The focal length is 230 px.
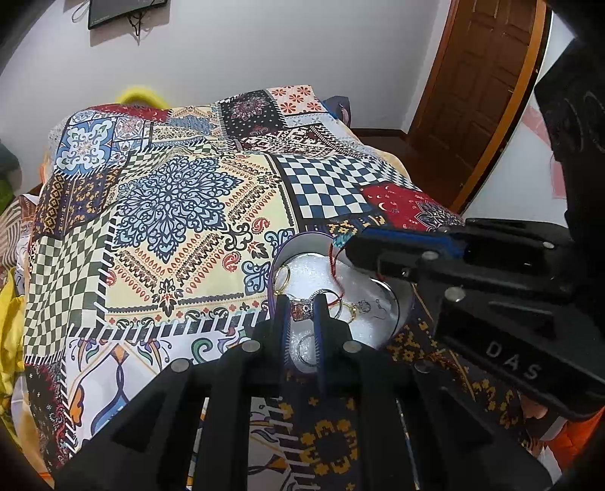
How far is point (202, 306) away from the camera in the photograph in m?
0.151

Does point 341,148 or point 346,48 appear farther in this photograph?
point 346,48

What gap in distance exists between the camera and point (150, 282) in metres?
0.148

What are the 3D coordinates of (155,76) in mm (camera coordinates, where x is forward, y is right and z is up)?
(745, -727, 823)

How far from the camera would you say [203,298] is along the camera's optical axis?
0.154m

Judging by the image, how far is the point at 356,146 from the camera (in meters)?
0.458

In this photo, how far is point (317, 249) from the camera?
0.570 feet

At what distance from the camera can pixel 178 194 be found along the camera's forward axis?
196 mm

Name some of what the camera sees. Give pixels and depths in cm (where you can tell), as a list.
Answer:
- round purple-rimmed tin (393,325): 13.7 cm
- cord (333,272)
- jewelled ring (302,308)
- wooden door (479,94)
- patchwork bedspread (181,211): 18.7 cm

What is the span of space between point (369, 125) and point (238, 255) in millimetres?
1911

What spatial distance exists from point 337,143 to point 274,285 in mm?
405

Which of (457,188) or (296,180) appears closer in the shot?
(296,180)

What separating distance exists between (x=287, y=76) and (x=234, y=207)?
1.310 m

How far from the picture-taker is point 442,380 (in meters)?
0.054

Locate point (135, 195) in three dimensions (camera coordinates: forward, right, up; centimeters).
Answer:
(18.7, -17.0, 4.9)

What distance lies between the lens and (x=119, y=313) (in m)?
0.125

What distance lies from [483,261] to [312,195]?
0.565ft
